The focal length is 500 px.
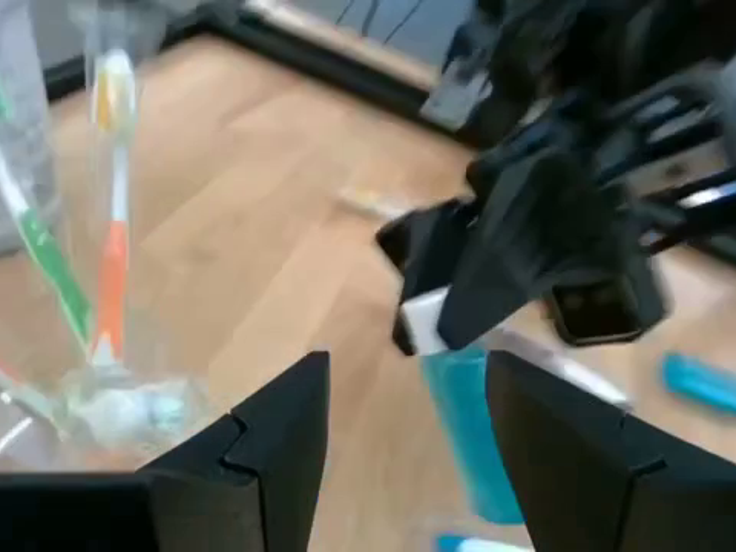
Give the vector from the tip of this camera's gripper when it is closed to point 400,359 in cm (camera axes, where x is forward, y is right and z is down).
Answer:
(23.0, 1.4, 3.7)

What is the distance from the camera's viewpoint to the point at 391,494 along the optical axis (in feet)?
0.899

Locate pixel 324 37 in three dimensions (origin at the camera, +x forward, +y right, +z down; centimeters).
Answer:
(64.1, -5.7, -30.8)

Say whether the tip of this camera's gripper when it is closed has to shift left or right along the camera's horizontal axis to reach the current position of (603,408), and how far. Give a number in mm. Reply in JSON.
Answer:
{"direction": "right", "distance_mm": 28}

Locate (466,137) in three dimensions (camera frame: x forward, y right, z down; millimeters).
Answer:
(571, 113, -159)

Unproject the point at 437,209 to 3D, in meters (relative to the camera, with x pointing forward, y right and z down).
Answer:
(0.235, 0.033, -0.031)

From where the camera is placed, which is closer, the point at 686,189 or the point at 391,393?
the point at 686,189

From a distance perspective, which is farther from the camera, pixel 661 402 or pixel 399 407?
pixel 661 402

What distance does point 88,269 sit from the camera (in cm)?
31.8

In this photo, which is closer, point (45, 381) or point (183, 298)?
point (45, 381)

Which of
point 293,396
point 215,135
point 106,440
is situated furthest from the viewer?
point 215,135

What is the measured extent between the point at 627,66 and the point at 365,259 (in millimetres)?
227

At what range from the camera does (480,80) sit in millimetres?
635

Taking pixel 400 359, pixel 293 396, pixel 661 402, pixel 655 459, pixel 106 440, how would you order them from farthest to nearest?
pixel 661 402 > pixel 400 359 > pixel 106 440 > pixel 293 396 > pixel 655 459

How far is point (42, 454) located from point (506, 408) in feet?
0.799

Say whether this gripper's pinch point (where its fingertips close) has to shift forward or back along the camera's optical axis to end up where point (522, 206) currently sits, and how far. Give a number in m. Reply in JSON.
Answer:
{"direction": "forward", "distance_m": 0.074}

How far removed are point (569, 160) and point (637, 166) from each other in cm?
2.5

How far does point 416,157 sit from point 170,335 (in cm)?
32.8

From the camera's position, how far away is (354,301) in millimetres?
365

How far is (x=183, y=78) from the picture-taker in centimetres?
50.6

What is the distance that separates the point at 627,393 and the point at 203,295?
322 mm

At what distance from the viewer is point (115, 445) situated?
25.0cm

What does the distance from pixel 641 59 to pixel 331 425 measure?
0.244m

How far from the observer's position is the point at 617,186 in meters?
0.182

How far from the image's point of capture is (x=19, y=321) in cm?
28.2

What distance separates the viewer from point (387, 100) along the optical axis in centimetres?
57.1

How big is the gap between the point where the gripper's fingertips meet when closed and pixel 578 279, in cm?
11.6
